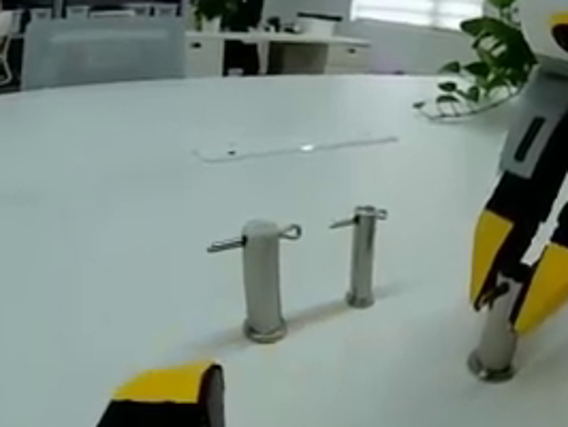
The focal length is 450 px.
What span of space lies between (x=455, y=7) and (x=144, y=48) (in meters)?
2.755

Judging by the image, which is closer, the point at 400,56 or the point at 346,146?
the point at 346,146

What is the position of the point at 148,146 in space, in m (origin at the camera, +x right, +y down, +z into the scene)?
(-0.180, -0.080, 0.564)

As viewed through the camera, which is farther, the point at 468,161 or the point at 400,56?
the point at 400,56

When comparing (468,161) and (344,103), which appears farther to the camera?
(344,103)

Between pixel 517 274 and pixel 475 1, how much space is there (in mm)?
3281

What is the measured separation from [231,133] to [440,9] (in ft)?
10.349

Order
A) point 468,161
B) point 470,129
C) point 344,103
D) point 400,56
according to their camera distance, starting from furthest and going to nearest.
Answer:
1. point 400,56
2. point 344,103
3. point 470,129
4. point 468,161

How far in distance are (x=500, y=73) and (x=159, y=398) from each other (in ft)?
2.820

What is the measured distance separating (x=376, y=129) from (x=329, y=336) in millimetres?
495

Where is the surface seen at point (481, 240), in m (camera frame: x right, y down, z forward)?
(0.095, 0.014, 0.204)

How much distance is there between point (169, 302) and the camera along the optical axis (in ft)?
0.905

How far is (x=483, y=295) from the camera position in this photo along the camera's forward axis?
7.90 inches

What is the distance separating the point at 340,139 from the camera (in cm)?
62.0

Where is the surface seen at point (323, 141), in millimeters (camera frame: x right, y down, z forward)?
(53, -96, 607)

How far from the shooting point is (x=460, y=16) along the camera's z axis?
9.673 feet

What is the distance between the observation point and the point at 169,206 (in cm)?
40.2

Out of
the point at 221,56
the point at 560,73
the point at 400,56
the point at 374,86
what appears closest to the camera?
the point at 560,73

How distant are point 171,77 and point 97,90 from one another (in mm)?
251

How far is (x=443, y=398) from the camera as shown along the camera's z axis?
0.656 ft

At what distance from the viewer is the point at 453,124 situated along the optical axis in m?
0.748

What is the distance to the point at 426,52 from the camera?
10.846 feet

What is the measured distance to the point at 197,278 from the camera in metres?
0.300
